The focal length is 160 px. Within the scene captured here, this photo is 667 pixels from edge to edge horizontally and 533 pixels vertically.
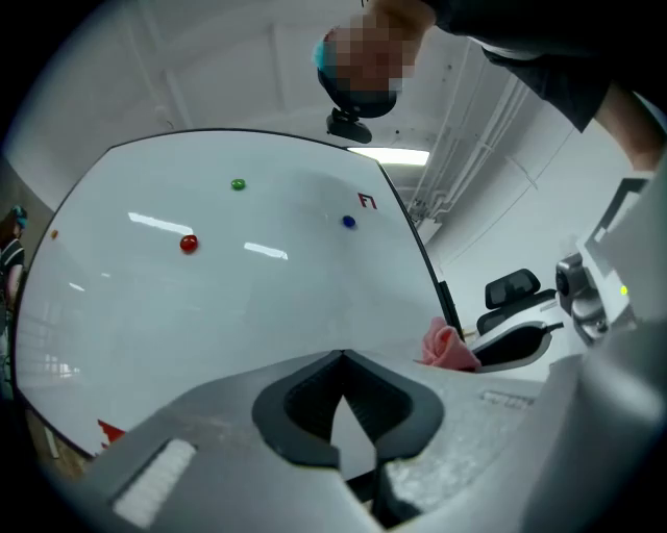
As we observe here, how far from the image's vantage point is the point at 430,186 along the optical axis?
95.16 inches

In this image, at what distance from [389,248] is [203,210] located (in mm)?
390

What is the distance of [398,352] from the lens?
9.82 inches

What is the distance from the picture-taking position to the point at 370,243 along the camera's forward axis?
33.5cm

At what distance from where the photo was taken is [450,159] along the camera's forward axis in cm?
188.1

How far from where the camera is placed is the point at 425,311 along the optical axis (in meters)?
0.310

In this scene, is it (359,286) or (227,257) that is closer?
(227,257)

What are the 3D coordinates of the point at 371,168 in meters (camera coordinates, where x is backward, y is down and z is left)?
(-0.528, -0.389, -0.125)

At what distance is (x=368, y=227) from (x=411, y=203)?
8.460 feet

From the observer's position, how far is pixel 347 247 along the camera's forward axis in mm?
306

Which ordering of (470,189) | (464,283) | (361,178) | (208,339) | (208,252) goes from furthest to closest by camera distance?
(464,283), (470,189), (361,178), (208,252), (208,339)

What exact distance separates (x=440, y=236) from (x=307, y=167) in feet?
12.033

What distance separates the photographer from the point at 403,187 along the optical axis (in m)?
2.633

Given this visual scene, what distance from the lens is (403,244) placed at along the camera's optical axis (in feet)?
1.243

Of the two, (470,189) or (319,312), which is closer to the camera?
(319,312)

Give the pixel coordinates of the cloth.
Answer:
(448, 348)

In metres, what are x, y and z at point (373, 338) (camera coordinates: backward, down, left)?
(-0.244, 0.112, -0.058)

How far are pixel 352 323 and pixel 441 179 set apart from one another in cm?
324.7
